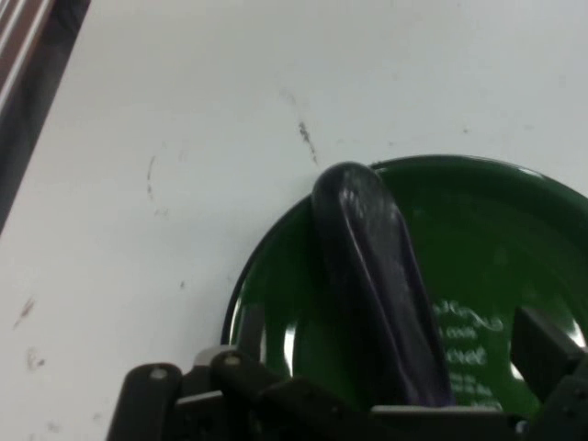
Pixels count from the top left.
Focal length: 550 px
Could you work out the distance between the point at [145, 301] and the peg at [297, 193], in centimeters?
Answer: not in the image
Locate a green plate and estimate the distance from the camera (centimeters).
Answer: [497, 230], 31 cm
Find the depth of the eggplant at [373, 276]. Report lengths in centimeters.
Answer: around 25 cm
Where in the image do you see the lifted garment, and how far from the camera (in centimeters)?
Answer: not in the image
